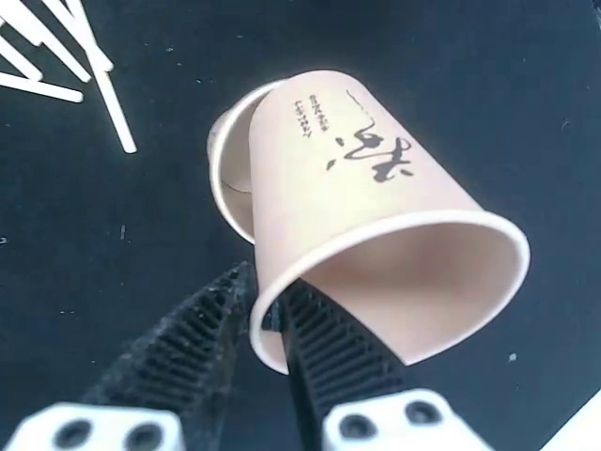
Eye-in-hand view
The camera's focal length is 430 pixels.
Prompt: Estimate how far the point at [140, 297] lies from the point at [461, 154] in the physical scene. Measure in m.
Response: around 0.248 m

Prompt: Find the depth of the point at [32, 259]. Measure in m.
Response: around 0.243 m

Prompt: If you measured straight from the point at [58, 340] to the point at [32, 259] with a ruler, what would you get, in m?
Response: around 0.054 m

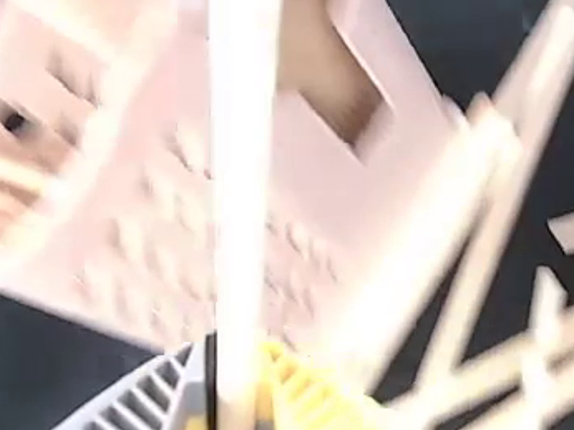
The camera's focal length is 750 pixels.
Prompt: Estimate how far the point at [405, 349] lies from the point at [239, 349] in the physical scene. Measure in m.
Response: around 0.193 m

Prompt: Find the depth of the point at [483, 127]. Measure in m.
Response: around 0.326 m

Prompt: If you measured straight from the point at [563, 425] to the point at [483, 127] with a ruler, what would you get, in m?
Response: around 0.129 m

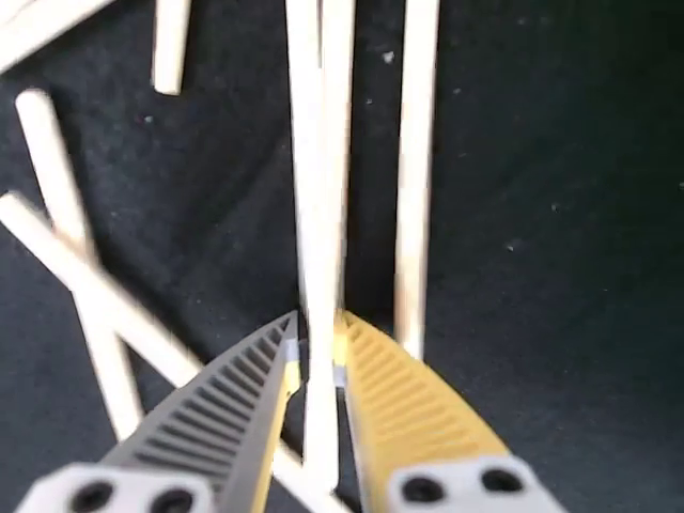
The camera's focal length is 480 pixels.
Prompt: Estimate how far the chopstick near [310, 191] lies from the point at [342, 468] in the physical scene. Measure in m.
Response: around 0.088 m

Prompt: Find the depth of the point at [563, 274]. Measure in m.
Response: around 0.121 m

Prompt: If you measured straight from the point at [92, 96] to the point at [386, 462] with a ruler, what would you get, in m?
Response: around 0.100 m

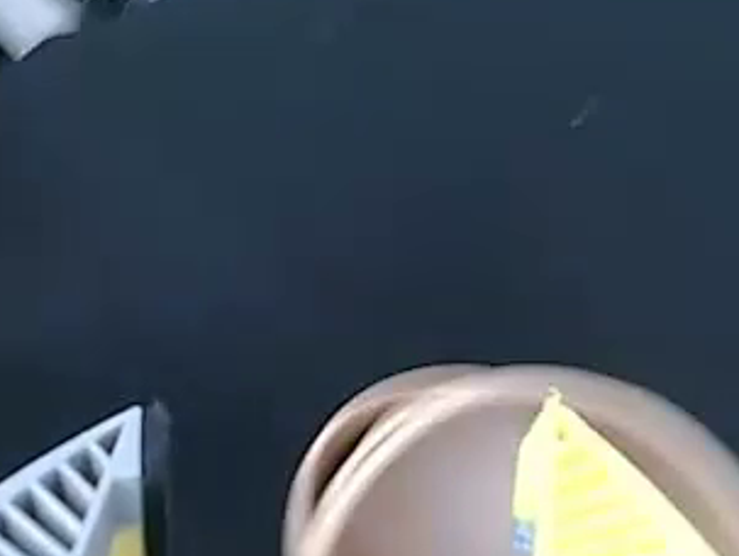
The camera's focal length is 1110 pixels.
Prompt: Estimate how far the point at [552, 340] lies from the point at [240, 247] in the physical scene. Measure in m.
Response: around 0.112 m

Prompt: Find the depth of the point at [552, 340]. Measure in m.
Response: around 0.391 m

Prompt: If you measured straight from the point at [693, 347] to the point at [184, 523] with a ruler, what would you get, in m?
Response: around 0.183 m

